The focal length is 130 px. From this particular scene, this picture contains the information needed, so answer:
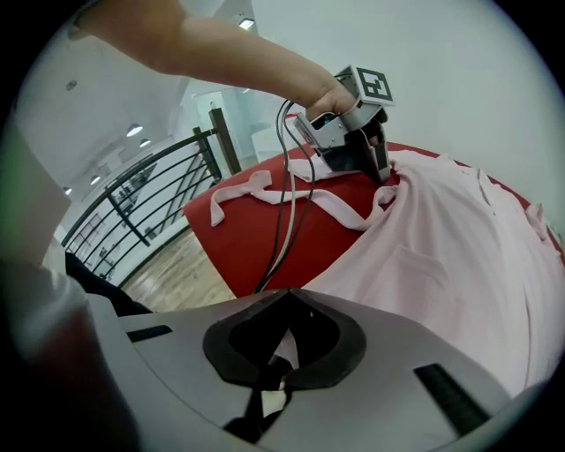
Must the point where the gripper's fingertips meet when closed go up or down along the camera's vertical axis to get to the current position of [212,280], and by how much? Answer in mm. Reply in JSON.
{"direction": "down", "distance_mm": 411}

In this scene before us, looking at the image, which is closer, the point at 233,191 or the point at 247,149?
the point at 233,191

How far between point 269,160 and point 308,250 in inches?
15.43

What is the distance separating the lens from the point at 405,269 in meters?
0.098

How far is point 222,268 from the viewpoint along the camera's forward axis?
0.149m

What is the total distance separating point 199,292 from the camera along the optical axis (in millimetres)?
899

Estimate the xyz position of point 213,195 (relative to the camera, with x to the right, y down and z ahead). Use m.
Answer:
(-0.150, -0.058, 0.243)

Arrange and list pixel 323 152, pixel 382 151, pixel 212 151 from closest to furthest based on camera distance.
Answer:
pixel 382 151
pixel 323 152
pixel 212 151

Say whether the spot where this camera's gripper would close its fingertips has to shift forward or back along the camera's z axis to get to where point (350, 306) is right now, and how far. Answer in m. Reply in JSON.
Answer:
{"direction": "back", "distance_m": 0.033}

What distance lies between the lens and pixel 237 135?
3.144 m

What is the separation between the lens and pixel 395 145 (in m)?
0.438

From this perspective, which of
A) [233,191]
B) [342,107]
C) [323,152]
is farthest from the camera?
[233,191]

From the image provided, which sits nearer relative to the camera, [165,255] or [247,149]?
[165,255]

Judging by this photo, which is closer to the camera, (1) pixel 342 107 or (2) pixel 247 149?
(1) pixel 342 107

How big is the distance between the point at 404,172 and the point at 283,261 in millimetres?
286

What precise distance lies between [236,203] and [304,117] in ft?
0.618

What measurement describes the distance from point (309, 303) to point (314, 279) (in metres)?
0.037

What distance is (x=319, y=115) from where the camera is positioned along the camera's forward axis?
0.161m

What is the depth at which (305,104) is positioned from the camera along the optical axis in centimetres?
15.4

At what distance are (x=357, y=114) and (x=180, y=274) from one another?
63.65 inches

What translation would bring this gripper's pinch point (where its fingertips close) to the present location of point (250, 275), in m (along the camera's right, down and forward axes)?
(-0.034, 0.003, 0.030)

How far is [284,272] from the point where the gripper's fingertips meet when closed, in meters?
0.027

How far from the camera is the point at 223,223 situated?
8.32 inches

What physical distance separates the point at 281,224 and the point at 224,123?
6.709ft

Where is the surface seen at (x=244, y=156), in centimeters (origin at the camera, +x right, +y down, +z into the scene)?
(-118.9, -185.7, 334.2)

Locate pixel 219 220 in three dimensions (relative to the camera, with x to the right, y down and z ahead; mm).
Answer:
(-117, -7, 212)

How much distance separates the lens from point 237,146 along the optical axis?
3.247 metres
